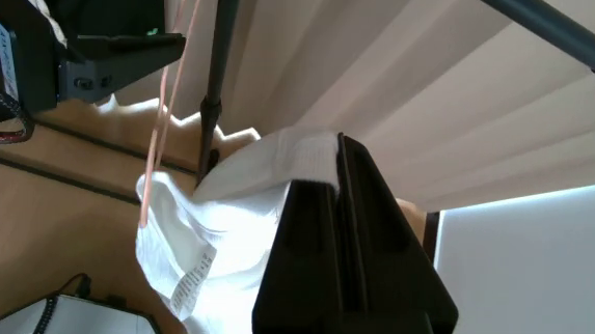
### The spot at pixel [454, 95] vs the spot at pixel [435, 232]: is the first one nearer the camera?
Yes

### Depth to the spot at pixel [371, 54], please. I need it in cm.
The spot at pixel [371, 54] sits about 71.5 centimeters away.

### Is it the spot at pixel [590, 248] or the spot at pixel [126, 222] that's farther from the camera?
The spot at pixel [126, 222], by depth.

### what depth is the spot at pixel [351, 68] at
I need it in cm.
The spot at pixel [351, 68] sits about 77.2 centimeters away.

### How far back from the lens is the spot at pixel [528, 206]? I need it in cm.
108.5 centimeters or so.

